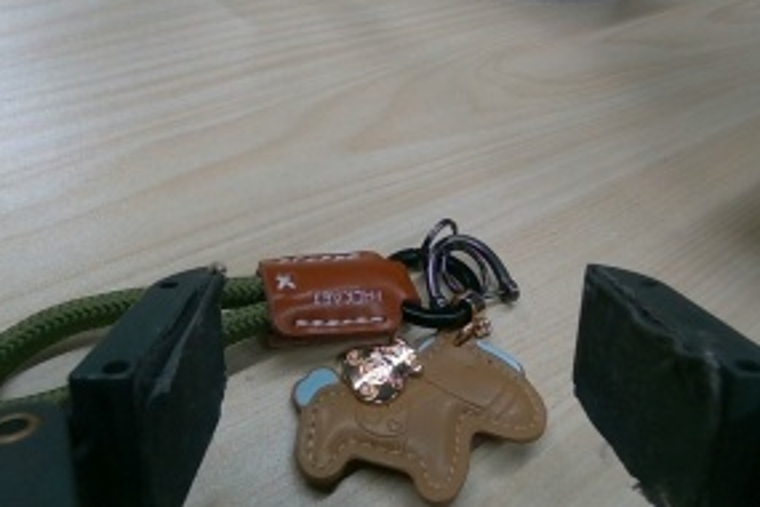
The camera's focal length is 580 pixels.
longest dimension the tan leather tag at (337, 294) 37mm
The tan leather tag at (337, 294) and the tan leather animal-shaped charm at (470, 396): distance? 39mm
